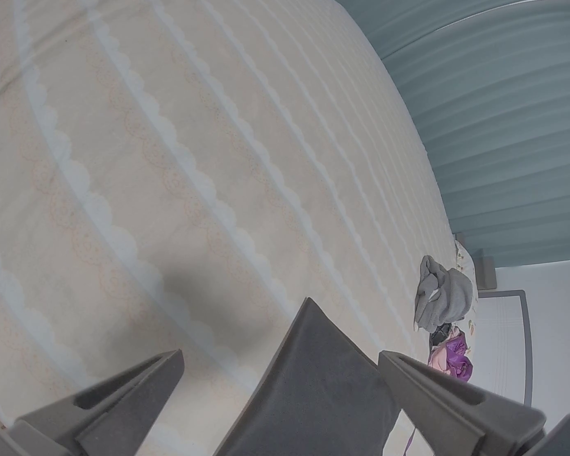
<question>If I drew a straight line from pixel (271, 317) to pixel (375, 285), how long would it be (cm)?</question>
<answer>20.6 centimetres</answer>
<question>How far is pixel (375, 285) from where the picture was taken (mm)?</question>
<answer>314 millimetres</answer>
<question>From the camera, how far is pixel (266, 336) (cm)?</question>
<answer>17.3 centimetres</answer>
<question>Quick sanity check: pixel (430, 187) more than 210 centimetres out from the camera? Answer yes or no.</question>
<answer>no</answer>
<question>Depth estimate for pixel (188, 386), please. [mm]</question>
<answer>120 millimetres</answer>
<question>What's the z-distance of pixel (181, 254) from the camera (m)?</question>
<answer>0.144 metres</answer>
